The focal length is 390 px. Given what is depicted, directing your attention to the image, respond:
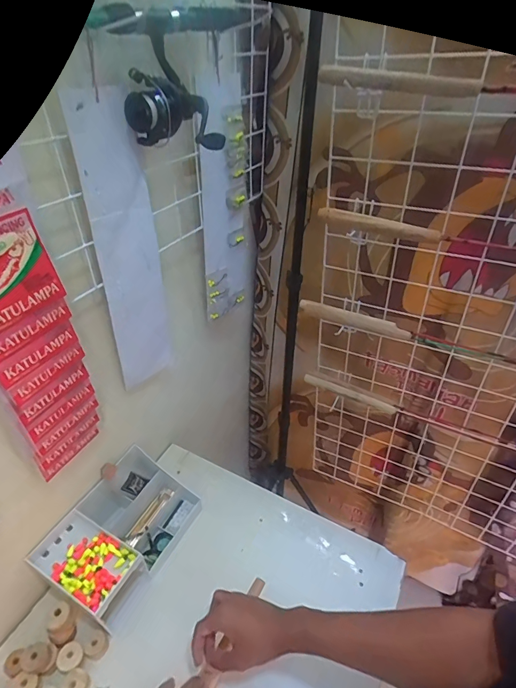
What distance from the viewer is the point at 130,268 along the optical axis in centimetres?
54.6

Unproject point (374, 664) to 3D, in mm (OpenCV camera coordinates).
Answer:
(119, 326, 396)

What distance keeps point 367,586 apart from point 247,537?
0.213 m

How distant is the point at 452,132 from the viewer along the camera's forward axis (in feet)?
1.826

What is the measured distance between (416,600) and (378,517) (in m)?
0.261

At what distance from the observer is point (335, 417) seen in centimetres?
90.8

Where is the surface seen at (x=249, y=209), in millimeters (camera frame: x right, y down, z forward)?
(-19, -290, 838)

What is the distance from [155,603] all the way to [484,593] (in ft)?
3.249

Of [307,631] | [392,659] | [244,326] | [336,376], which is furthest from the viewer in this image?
[244,326]

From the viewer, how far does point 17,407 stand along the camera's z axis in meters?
0.444

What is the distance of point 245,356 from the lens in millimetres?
1073

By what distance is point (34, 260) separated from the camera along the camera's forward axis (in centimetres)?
40.7

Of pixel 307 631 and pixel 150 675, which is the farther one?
pixel 150 675

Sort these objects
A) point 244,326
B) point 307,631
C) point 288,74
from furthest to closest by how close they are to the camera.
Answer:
point 244,326, point 288,74, point 307,631

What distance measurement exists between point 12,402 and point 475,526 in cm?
97.6

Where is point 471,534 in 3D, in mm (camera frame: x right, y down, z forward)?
(508, 453, 924)

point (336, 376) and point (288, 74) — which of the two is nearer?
point (288, 74)

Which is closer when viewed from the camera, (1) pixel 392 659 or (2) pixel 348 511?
(1) pixel 392 659

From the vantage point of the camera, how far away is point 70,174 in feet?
1.412

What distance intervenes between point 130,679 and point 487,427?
703 mm

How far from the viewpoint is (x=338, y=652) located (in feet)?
1.370

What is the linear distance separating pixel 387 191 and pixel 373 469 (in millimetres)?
640

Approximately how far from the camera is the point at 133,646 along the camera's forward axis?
22.37 inches
